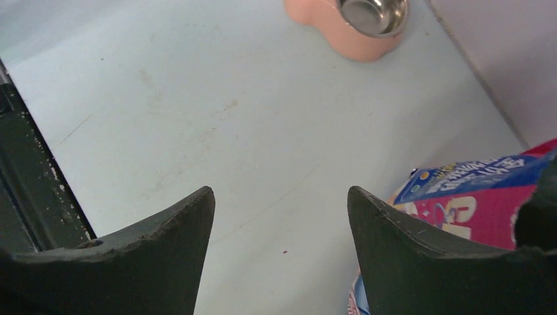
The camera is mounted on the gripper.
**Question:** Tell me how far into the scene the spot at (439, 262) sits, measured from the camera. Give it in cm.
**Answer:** Around 6.2 cm

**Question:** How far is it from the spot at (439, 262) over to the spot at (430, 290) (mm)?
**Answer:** Around 10 mm

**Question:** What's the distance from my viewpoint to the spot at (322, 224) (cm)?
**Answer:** Around 44.7 cm

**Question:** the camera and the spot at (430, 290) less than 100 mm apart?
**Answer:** Yep

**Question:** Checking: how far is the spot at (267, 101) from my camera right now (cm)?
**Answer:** Around 46.9 cm

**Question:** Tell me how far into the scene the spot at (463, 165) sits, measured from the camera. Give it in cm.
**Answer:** Around 29.0 cm

